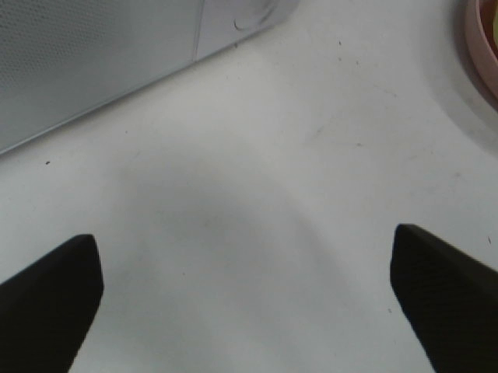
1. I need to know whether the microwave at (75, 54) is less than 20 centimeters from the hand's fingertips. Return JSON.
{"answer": true}
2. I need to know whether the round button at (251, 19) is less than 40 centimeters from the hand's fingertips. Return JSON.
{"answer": true}
